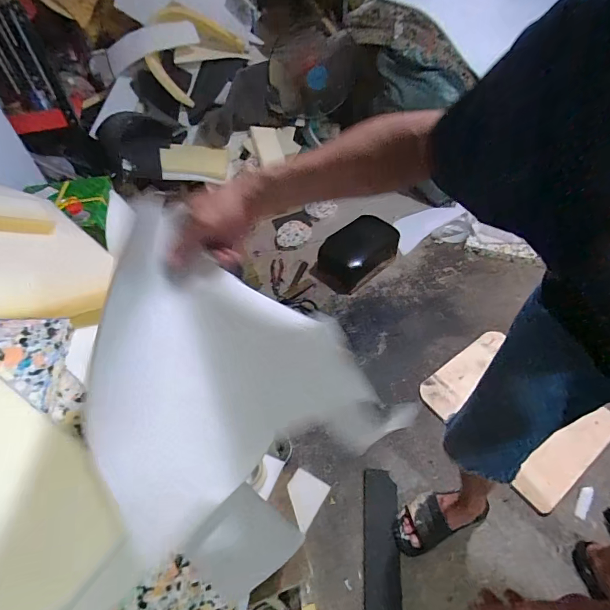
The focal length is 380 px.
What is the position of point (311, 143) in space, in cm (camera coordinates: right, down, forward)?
(3.6, -95.9, 224.3)

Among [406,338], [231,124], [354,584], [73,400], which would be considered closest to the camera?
[73,400]

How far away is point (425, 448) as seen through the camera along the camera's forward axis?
1.146 m

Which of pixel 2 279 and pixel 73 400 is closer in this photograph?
pixel 73 400

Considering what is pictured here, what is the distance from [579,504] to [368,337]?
0.769 meters

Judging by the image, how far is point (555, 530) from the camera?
100.1 cm

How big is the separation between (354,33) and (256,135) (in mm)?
693

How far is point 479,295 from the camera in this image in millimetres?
1562

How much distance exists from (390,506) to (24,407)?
37.05 inches

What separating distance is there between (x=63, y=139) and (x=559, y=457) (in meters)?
2.105

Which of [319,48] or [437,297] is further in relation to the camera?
[319,48]

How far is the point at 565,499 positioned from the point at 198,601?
3.339 feet

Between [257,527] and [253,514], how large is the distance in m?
0.021

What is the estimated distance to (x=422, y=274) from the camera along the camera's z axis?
1652 mm

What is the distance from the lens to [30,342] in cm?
50.8

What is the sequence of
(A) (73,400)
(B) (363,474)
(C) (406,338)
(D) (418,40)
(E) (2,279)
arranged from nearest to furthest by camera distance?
(A) (73,400) < (E) (2,279) < (B) (363,474) < (C) (406,338) < (D) (418,40)

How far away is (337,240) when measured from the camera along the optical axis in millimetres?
1639

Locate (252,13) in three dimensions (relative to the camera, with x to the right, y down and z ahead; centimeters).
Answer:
(-27.9, -153.7, 198.4)

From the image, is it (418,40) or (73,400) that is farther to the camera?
(418,40)

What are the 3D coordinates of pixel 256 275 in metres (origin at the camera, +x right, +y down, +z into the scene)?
(-0.211, -0.126, 1.623)

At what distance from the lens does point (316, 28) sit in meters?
1.959

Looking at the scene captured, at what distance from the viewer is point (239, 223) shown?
0.428 metres

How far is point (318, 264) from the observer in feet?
5.345
